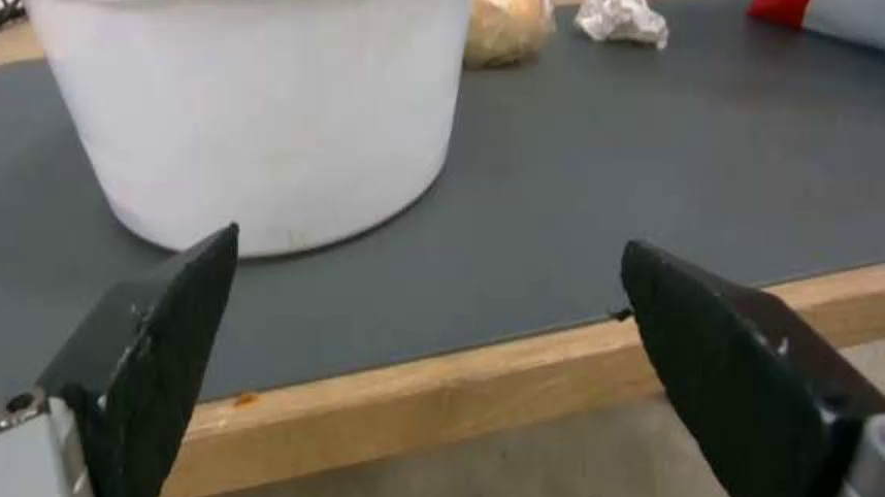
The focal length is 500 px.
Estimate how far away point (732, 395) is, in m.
0.089
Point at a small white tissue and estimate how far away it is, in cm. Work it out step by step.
Pixel: (622, 15)
Opposite edges: (580, 9), (664, 21)
Apparent span = sqrt((664 - 580)**2 + (21 - 9)**2) = 85 px
True span ~ 6.9 cm
Depth = focal length * true span / apparent span = 500 * 6.9 / 85 = 40.6 cm
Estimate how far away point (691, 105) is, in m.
0.324
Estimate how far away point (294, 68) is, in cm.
17.4
